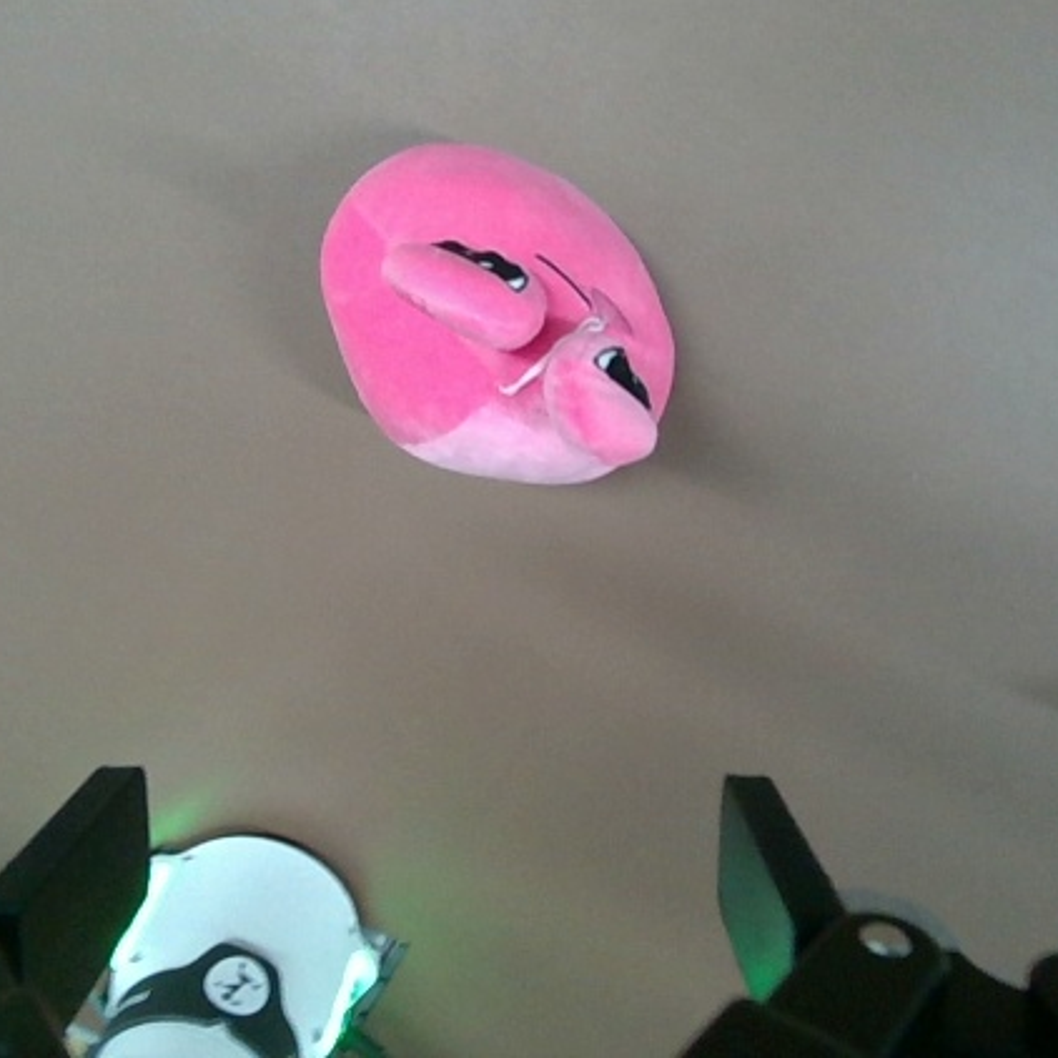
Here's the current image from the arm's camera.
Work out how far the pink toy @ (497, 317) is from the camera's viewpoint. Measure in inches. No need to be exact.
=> 14
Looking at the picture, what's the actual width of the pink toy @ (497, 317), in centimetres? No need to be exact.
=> 15
